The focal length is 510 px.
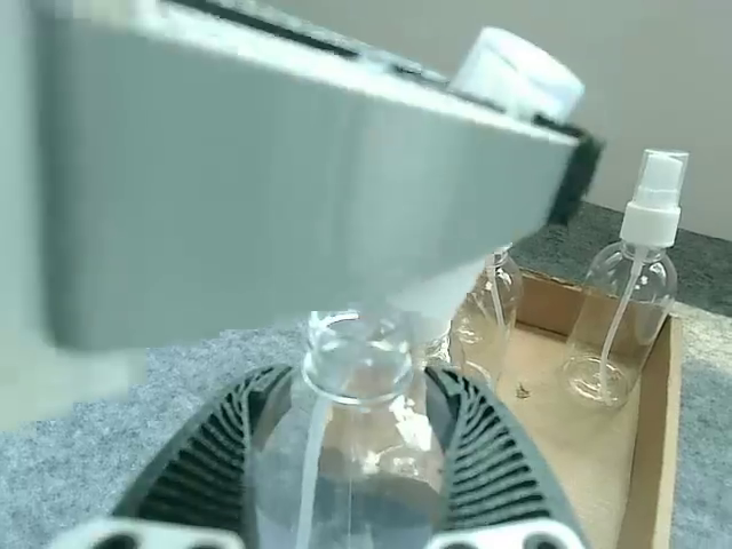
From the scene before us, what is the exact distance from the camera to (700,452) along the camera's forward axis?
0.893 feet

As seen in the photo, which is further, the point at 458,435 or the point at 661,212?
the point at 661,212

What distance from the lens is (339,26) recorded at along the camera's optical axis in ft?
1.614

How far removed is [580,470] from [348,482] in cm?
20.9

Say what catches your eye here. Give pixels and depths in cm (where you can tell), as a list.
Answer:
- box (652, 390): 28.0 cm
- open-necked clear bottle (356, 469)

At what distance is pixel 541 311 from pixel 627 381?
6.9 centimetres

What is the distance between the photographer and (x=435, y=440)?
98 mm

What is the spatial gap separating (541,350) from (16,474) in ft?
0.987

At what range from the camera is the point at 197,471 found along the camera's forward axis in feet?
0.279

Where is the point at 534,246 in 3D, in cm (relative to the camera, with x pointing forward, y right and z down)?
(41.2, 12.4, -2.3)

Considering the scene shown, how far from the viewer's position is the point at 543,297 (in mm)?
327

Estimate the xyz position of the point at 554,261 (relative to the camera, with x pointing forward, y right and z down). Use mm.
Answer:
(398, 135, -11)

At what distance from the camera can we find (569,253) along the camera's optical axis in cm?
40.6

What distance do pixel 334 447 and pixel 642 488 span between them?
0.203 metres

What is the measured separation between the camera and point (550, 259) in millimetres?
401

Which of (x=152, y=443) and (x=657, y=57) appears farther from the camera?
(x=657, y=57)

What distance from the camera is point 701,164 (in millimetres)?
397

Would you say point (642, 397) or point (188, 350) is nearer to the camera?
point (642, 397)
